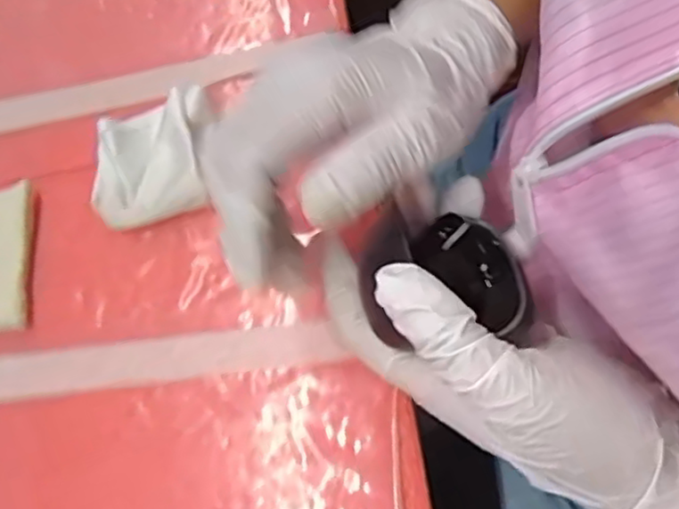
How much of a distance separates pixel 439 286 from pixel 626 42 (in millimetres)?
103

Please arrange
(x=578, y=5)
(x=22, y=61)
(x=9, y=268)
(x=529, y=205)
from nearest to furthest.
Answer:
(x=578, y=5) → (x=529, y=205) → (x=9, y=268) → (x=22, y=61)

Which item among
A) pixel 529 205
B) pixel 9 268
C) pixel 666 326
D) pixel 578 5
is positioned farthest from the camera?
pixel 9 268

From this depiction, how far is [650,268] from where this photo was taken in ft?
0.62

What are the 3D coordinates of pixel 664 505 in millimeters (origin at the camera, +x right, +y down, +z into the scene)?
(100, 77, 197)

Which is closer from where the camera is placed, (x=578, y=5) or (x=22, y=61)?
(x=578, y=5)

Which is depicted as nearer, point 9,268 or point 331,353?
point 331,353

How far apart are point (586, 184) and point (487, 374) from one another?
7.5 cm

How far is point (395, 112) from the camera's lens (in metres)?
0.22

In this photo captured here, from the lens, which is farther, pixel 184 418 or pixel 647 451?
pixel 184 418

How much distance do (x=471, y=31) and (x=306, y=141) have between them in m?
0.10

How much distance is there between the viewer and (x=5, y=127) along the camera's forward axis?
0.37m

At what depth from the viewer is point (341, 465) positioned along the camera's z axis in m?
0.29

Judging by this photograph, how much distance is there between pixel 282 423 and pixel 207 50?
20.2cm

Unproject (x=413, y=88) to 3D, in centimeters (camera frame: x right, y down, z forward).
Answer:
(2.6, -5.8, 22.2)

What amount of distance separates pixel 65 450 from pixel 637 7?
295mm

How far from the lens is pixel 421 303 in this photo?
19.0 centimetres

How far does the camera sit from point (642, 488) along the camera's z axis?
19.5 centimetres

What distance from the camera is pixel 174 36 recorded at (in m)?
0.37

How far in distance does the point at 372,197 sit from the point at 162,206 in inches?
6.01

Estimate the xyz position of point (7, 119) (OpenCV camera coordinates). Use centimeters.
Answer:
(-17.2, -7.3, 36.6)

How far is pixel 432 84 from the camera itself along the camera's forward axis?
0.741 ft

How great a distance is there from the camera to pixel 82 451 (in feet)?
1.02
